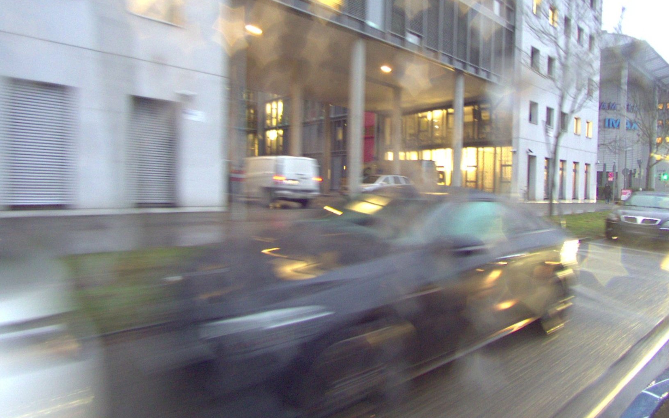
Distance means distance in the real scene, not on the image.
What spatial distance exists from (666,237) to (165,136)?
13.8 metres

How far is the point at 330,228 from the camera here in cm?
344

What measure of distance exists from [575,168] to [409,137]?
508 inches

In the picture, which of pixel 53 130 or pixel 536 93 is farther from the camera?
pixel 536 93

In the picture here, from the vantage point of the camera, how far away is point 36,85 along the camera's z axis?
9.51 metres

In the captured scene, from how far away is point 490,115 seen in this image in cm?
2883

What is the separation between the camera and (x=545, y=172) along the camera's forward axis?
28.2 metres

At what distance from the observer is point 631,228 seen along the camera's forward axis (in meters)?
10.8

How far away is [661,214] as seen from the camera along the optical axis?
10.5 m

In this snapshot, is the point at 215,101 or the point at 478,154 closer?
the point at 215,101

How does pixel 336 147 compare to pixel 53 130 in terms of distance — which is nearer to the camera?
pixel 53 130

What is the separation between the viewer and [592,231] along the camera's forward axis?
1191cm

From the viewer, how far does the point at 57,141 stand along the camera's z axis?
9.86 metres

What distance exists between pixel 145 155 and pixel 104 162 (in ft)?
4.41

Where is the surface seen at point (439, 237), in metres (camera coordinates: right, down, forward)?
(1.33, 0.35, 5.17)

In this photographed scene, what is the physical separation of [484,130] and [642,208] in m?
20.9

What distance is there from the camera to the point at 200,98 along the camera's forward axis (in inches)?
470

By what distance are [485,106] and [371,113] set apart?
11315 millimetres

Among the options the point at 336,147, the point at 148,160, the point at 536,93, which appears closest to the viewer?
the point at 148,160

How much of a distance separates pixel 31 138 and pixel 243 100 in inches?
199

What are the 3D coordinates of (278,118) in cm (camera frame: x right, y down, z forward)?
(-696, -1072, 4964)

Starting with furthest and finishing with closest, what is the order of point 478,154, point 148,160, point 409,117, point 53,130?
1. point 409,117
2. point 478,154
3. point 148,160
4. point 53,130

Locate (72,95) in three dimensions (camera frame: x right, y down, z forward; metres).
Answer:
(-6.57, -2.74, 9.99)
